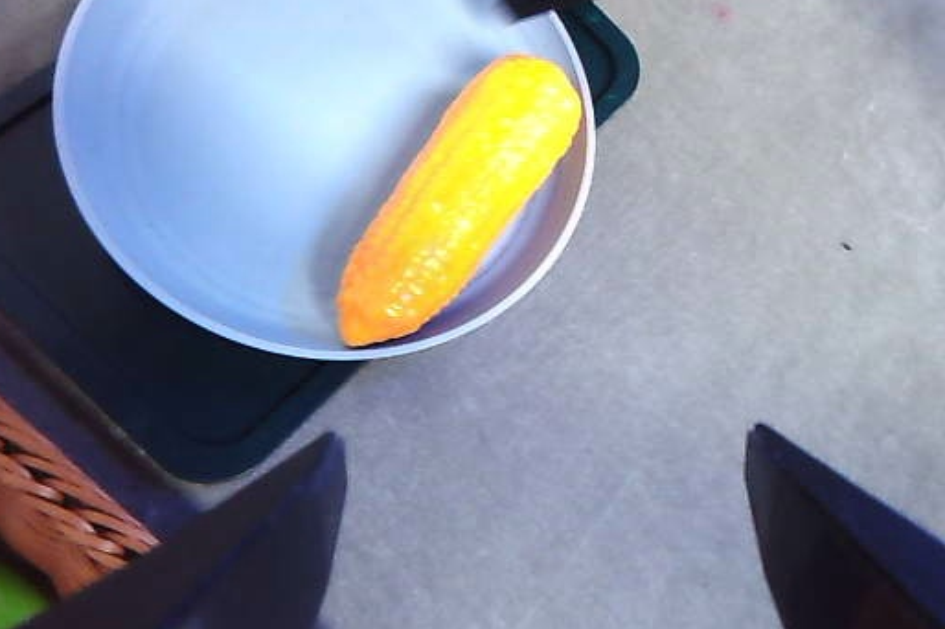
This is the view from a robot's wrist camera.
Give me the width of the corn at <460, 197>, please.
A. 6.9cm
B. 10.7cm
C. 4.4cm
C
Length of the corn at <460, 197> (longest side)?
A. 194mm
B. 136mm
B
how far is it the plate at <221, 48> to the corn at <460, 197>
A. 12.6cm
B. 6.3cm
A
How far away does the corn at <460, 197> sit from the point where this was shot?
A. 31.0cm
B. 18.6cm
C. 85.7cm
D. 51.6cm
A
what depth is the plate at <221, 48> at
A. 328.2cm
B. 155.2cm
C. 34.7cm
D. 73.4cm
C
